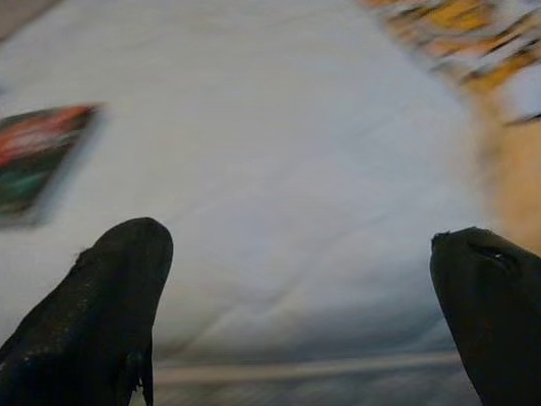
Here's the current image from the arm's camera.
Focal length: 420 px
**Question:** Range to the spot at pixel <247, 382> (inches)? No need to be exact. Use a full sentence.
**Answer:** From the lens, the spot at pixel <247, 382> is about 14 inches away.

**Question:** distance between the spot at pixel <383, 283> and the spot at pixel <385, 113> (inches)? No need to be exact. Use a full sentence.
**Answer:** Going straight from the spot at pixel <383, 283> to the spot at pixel <385, 113> covers 9 inches.

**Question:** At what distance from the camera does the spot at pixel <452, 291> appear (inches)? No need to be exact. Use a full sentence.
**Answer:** The camera sees the spot at pixel <452, 291> at a depth of 4 inches.

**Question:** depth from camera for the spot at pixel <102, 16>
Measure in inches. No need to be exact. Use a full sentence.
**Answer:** The depth of the spot at pixel <102, 16> is 36 inches.

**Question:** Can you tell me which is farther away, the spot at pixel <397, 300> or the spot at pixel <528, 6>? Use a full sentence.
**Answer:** Given the spot at pixel <397, 300> and the spot at pixel <528, 6>, the farther one from the lens is the spot at pixel <528, 6>.

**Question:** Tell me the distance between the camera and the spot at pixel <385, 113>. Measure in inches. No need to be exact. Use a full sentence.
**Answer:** The spot at pixel <385, 113> sits 19 inches from the camera.

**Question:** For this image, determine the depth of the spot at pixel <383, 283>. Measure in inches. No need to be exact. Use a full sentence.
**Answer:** From the look of it, the spot at pixel <383, 283> is 13 inches from the camera.

